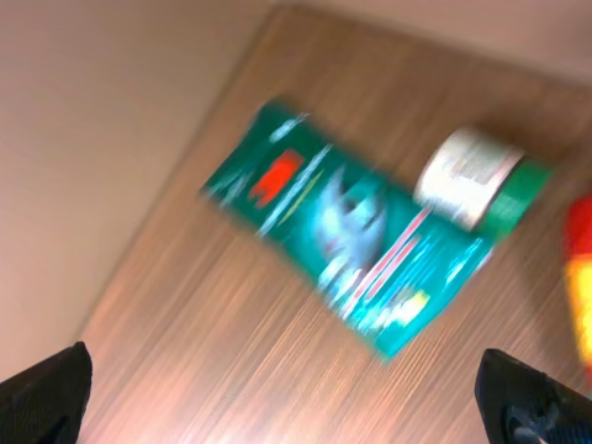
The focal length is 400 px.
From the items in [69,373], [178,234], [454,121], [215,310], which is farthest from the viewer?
[178,234]

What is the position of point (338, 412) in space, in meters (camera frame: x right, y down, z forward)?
(0.040, 0.182, 0.382)

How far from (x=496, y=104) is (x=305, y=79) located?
8.36 inches

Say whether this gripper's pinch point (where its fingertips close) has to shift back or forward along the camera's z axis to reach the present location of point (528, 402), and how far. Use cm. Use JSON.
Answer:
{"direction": "back", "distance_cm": 1.8}

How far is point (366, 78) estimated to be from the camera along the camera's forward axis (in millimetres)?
452

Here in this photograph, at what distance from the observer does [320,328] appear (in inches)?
16.02

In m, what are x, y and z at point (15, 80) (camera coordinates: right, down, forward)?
(-0.237, -0.120, 0.328)

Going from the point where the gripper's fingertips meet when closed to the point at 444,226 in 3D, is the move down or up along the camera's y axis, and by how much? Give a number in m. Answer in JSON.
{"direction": "up", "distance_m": 0.031}

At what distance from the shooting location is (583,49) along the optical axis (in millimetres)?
347

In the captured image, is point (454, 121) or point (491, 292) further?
point (454, 121)

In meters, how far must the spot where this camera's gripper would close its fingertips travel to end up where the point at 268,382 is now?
0.347

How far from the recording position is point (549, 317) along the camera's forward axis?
1.106 ft

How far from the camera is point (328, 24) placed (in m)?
0.488

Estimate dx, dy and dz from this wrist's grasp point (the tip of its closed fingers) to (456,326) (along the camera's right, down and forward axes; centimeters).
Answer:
(14.7, 5.9, 26.6)

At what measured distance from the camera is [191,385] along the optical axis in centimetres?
44.7

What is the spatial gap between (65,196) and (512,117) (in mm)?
460

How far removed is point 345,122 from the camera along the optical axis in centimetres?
44.9

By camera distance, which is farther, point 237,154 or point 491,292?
point 237,154

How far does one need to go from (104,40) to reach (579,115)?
0.442 metres

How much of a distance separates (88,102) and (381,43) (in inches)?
12.69

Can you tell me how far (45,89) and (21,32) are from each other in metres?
0.050

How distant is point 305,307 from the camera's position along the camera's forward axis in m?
0.418

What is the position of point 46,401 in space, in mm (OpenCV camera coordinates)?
(-49, 35, 76)

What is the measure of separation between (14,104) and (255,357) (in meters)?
0.330

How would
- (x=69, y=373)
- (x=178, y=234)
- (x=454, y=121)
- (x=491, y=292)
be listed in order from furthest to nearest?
(x=178, y=234)
(x=454, y=121)
(x=491, y=292)
(x=69, y=373)

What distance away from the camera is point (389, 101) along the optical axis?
0.436 meters

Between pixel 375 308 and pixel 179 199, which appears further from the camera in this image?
pixel 179 199
